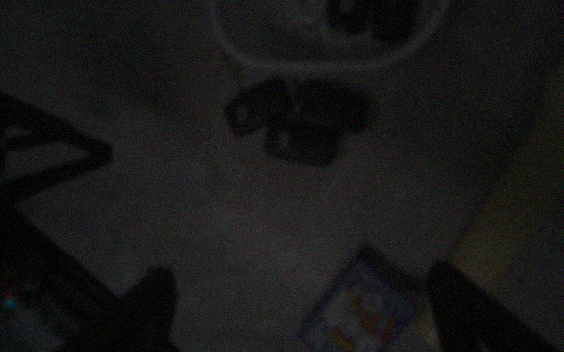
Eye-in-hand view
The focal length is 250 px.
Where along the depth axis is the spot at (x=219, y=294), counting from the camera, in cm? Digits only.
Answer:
26.3
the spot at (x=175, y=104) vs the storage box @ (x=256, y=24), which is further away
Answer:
spot at (x=175, y=104)
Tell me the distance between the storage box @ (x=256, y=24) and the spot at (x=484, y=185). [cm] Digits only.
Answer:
24.6
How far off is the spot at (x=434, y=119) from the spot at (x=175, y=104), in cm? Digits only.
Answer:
26.2
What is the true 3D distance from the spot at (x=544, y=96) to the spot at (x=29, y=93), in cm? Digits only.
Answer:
56.1
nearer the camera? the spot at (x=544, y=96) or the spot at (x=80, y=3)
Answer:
spot at (x=544, y=96)
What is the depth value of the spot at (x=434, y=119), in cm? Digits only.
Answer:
21.1
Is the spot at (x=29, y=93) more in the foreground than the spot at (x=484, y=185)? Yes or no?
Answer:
no
